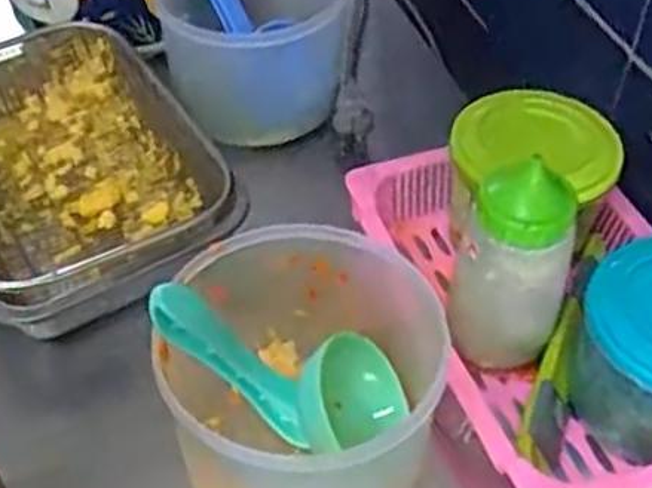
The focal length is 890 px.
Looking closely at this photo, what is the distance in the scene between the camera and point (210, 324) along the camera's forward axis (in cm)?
51.9

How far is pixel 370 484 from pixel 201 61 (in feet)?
1.23

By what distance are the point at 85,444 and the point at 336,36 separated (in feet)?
1.24

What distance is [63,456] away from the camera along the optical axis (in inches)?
24.69

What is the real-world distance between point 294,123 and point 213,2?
0.550 feet

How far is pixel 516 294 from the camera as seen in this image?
57.1cm

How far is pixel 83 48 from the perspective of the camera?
0.81m

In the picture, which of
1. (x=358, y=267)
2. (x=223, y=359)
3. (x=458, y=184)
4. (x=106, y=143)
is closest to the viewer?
(x=223, y=359)

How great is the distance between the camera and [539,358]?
0.64 meters

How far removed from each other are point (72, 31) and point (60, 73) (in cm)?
4.0

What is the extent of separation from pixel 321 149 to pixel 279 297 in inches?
10.05

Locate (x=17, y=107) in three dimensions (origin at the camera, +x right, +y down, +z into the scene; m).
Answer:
(-0.287, -0.127, 0.805)

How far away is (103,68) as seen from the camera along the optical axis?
821 mm

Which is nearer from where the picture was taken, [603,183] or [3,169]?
[603,183]

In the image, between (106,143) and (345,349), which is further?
(106,143)

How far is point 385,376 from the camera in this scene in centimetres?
58.5

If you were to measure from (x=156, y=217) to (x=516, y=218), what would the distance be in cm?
31.5

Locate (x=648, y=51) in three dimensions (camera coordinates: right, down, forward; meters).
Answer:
(0.230, -0.138, 0.655)

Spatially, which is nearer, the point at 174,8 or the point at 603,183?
the point at 603,183

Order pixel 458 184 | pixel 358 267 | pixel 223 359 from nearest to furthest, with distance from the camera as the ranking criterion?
pixel 223 359, pixel 358 267, pixel 458 184

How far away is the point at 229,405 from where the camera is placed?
62.0cm

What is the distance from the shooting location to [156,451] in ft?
2.05

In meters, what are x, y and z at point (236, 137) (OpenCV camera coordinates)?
(-0.081, -0.097, 0.803)
